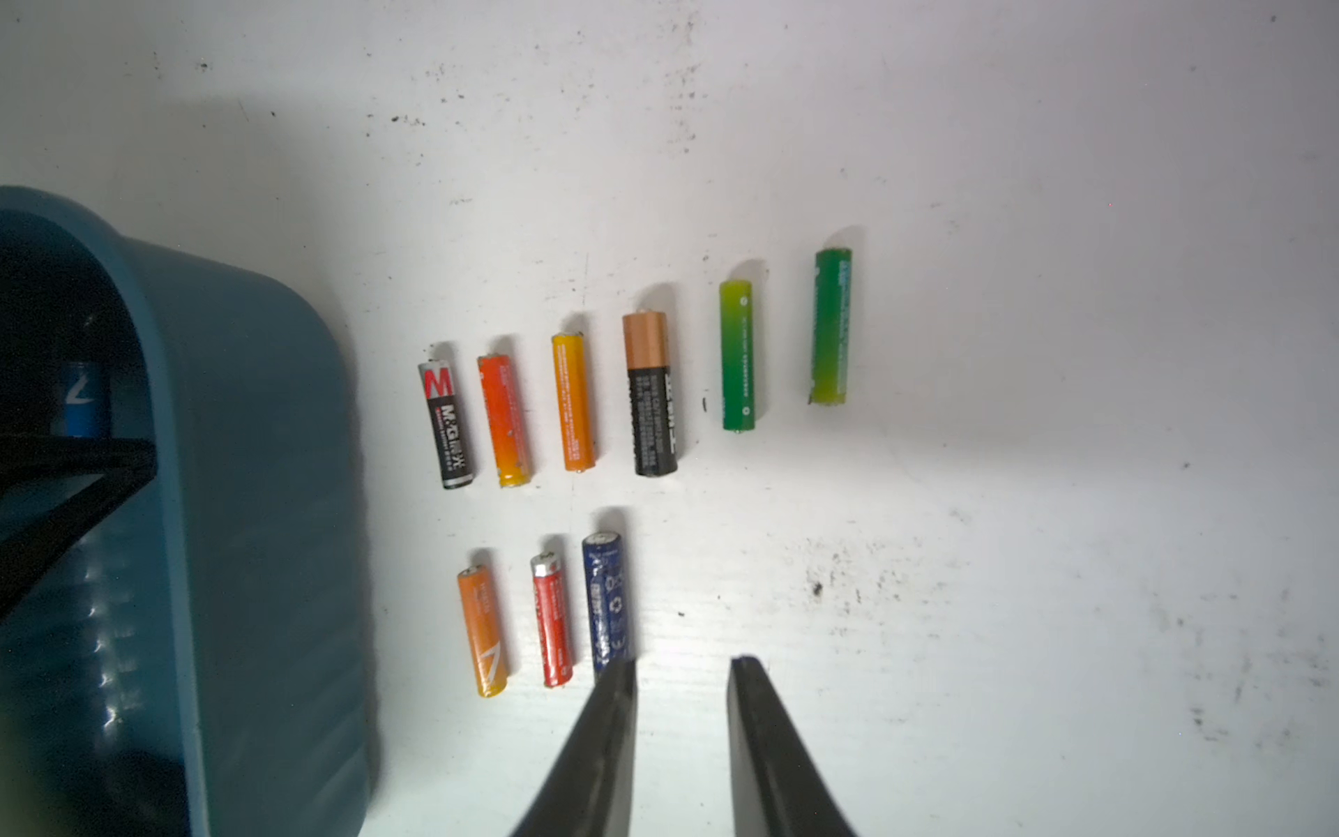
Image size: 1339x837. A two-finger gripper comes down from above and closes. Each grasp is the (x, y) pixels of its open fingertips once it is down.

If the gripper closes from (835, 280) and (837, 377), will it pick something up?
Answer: No

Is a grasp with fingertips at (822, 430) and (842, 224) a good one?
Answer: Yes

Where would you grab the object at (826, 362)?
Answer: [[775, 327], [887, 332]]

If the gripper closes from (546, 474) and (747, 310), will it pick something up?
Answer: No

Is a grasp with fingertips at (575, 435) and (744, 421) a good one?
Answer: No

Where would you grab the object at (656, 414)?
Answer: [[610, 389], [699, 395]]

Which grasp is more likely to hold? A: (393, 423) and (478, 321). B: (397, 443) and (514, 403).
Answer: A

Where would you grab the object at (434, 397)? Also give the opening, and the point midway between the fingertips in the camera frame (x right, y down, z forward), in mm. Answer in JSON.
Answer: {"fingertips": [[444, 317], [462, 527]], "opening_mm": 71, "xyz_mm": [-77, 2, 169]}

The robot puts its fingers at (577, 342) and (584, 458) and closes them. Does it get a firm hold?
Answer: No

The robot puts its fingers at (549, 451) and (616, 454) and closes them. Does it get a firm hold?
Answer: Yes

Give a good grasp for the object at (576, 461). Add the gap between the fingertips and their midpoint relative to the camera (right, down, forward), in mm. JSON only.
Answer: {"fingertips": [[565, 296], [588, 502]], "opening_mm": 66, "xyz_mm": [-31, -5, 160]}

